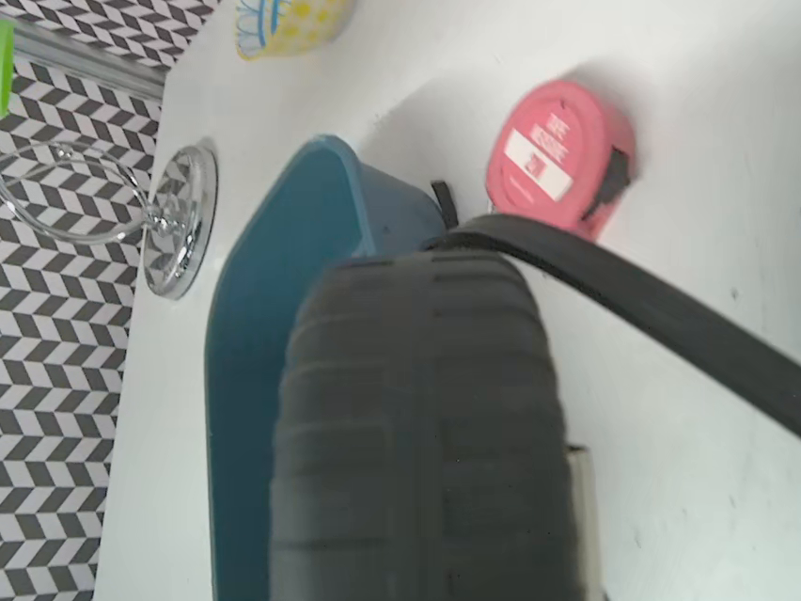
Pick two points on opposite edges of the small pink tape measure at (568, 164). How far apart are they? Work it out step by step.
True size ≈ 5.1 cm
Edge pixels: (504, 128), (621, 194)
Apparent size = sqrt((621 - 504)^2 + (194 - 128)^2) = 134 px
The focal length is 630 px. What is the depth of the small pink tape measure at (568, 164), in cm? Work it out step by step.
Depth = focal length * true size / apparent size = 630 * 5.1 / 134 = 24.0 cm
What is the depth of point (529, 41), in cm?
28.2
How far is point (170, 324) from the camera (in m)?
0.587
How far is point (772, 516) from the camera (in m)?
0.172
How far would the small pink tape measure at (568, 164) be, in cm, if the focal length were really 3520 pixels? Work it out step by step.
Depth = focal length * true size / apparent size = 3520 * 5.1 / 134 = 134.0 cm
